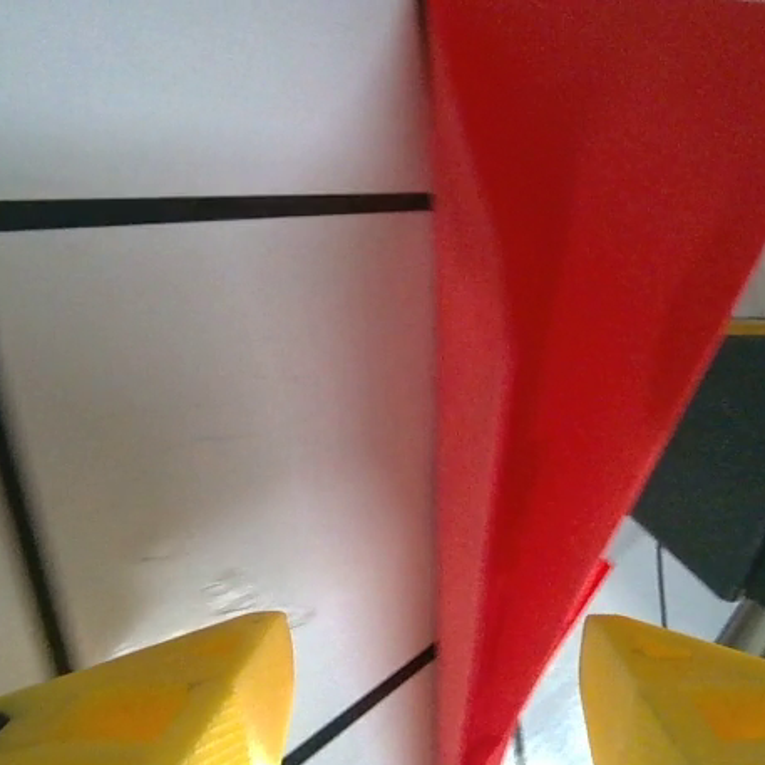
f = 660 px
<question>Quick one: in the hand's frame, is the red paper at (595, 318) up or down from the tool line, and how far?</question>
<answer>3.2 centimeters up</answer>
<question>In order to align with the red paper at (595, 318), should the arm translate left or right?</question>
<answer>Right</answer>
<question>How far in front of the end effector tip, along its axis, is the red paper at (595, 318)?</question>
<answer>4.9 centimeters</answer>
